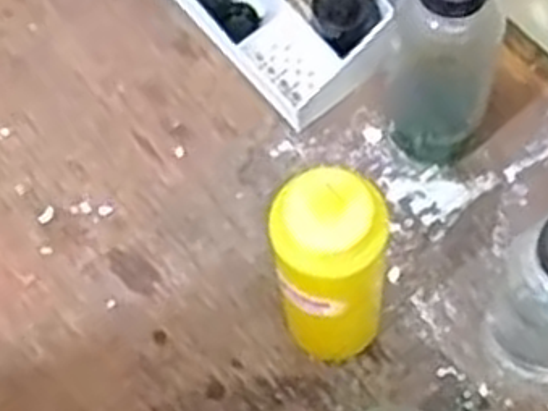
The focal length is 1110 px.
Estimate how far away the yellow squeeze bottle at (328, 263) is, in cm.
61.2
